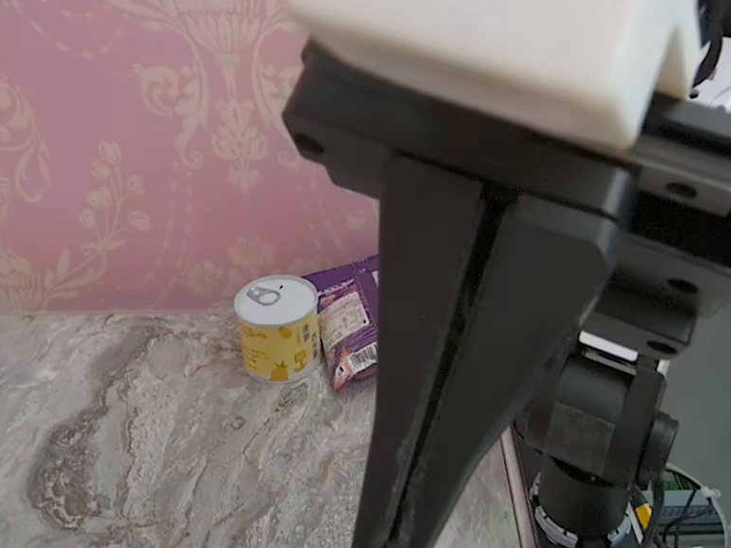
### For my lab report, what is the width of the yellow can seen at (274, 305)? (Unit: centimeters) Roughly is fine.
I'd say 7 cm.

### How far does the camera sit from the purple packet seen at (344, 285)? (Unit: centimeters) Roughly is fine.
Depth: 66 cm.

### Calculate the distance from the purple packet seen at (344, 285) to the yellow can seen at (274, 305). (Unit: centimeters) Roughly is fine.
10 cm or so.

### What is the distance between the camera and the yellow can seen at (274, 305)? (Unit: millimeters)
The yellow can seen at (274, 305) sits about 583 mm away.

